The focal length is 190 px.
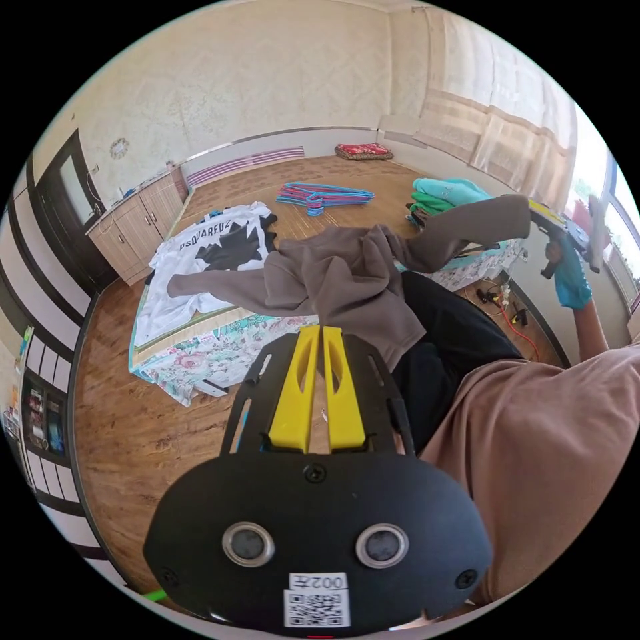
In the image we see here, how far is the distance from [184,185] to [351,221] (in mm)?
2171

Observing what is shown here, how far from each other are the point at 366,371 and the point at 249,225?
902 millimetres

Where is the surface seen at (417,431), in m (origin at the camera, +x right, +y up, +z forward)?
(0.148, -0.165, 0.244)

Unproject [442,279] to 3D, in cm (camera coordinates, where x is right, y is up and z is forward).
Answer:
(59.4, 23.0, 80.9)

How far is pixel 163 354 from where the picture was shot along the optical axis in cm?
49.1

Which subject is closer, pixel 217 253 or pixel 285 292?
pixel 285 292

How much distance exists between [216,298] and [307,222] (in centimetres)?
55.3

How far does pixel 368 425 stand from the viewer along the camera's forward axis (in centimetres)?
6.5

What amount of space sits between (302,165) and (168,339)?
209.2 centimetres

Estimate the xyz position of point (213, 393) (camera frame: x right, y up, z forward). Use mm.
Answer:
(-629, -389, 937)

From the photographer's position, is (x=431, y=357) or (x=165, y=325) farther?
(x=165, y=325)

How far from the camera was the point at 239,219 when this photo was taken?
0.797m

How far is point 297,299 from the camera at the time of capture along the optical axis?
522 mm

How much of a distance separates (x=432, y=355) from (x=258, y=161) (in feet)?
8.521

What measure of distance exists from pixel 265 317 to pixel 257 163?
228.5cm

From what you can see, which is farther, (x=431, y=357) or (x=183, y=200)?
(x=183, y=200)

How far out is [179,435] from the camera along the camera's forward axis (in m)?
0.870

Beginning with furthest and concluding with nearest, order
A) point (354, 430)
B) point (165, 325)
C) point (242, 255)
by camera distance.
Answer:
point (242, 255) > point (165, 325) > point (354, 430)

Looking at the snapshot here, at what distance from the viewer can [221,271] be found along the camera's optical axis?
613 mm

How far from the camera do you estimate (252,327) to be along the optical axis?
0.575 metres

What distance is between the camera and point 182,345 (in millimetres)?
508

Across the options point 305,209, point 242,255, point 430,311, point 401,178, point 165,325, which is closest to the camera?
point 430,311

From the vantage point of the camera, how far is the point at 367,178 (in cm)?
125.3
